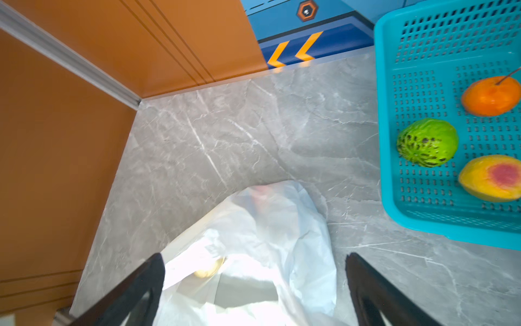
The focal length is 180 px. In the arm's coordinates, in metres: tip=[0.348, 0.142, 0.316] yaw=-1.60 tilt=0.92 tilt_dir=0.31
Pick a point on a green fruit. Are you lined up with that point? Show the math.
Green fruit: pixel (427, 140)
Going straight down, the gripper lands at: (313, 248)
Error right in the image ≈ 0.184 m
Error up in the image ≈ 0.144 m
Image right, in the arm's axes = (cos(yaw), sin(yaw)) = (cos(-1.60), sin(-1.60)) = (-0.029, -1.000)
Image up, in the arm's axes = (-sin(yaw), cos(yaw)) = (1.000, -0.029)
Move = error right * image right + error up * image up = 0.184 * (-0.029, -1.000) + 0.144 * (1.000, -0.029) = (0.139, -0.188) m
Target = tip + move = (0.348, 0.142) + (0.139, -0.188) = (0.487, -0.046) m
Length of the move = sqrt(0.139^2 + (-0.188)^2) = 0.234 m
Lined up (within 0.02 m)? 0.234 >= 0.02, so no
